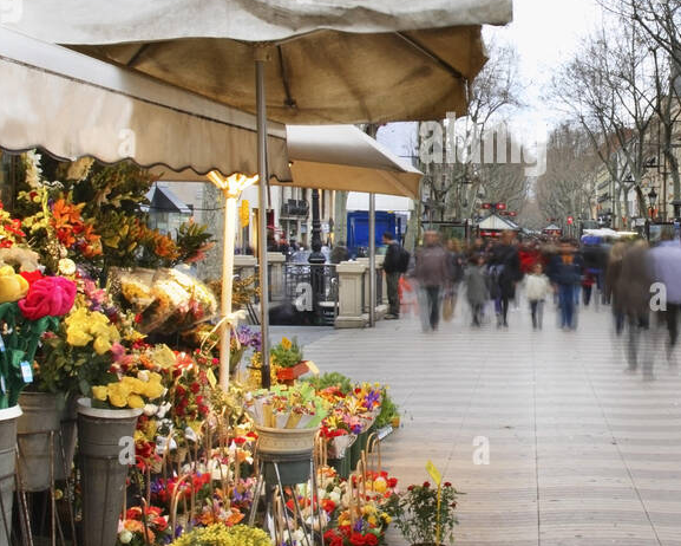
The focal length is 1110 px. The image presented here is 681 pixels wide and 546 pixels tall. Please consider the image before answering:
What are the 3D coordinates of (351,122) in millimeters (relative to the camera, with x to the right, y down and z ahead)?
(74, -995, 7310)

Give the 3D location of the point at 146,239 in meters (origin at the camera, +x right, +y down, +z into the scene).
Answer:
(-0.97, -0.18, 5.79)

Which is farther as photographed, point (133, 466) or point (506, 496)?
point (506, 496)

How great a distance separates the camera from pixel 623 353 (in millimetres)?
16455

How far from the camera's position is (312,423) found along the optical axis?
5.10 metres

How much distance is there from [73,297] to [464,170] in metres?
57.5

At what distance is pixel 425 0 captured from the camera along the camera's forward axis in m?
4.32

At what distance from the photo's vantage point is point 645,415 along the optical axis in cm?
1053

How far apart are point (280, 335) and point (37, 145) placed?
584 inches

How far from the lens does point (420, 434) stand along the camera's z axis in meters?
9.69

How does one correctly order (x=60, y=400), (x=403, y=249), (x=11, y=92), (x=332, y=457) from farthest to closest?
(x=403, y=249) → (x=332, y=457) → (x=60, y=400) → (x=11, y=92)

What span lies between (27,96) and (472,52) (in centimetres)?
240

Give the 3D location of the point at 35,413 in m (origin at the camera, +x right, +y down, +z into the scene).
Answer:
(-1.14, 0.52, 4.43)

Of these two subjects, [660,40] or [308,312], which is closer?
[308,312]

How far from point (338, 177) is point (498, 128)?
59101 mm

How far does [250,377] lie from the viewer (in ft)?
22.4

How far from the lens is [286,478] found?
5.12 metres

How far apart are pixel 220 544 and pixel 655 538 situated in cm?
286

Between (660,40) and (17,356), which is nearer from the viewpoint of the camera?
(17,356)

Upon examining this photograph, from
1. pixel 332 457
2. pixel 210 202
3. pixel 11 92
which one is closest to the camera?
pixel 11 92

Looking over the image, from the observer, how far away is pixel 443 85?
6306mm

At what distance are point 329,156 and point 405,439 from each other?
8.22ft

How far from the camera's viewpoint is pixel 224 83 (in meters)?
6.40
